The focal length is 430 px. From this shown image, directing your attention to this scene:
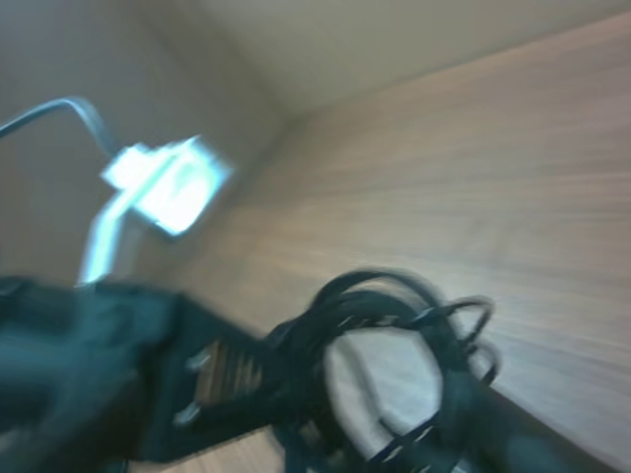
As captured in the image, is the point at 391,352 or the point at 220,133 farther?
the point at 220,133

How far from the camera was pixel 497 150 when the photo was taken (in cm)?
42.9

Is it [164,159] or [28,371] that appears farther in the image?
[164,159]

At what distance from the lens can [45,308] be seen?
0.153 metres

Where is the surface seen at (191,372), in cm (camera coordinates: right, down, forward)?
(-4.8, 5.3, 16.5)

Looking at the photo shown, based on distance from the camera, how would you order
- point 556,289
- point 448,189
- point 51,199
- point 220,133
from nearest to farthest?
point 556,289, point 448,189, point 51,199, point 220,133

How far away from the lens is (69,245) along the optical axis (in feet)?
2.439

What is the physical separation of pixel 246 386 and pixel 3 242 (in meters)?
0.711

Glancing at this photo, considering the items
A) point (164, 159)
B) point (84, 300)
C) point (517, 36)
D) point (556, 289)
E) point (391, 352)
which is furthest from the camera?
point (517, 36)

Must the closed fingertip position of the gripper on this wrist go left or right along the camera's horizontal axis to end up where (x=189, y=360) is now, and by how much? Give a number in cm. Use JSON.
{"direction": "left", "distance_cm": 4.6}

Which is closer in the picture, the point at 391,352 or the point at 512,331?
the point at 512,331

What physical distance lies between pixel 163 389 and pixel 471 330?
22.9cm

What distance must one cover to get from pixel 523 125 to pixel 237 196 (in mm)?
564

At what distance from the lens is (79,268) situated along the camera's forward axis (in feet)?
2.478

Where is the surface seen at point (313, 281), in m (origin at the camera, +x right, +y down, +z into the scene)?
(-0.002, 0.051, 0.481)

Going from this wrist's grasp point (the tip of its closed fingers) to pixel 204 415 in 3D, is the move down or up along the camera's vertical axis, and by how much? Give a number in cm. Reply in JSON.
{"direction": "down", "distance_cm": 3.6}

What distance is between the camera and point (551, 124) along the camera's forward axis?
40.5 cm

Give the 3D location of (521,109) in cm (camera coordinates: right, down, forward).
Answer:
(21.6, -13.3, 45.1)

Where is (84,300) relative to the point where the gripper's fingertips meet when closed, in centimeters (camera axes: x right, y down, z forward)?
(-7.2, -1.4, 4.2)

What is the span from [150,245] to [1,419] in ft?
2.333

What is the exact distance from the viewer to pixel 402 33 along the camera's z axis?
632 mm

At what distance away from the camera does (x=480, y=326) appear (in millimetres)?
309

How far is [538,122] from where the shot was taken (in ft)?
1.375

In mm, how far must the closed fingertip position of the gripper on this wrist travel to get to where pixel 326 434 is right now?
108

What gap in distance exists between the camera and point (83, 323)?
13.5cm

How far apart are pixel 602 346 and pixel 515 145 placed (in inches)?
9.01

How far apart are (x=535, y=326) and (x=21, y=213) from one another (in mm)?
772
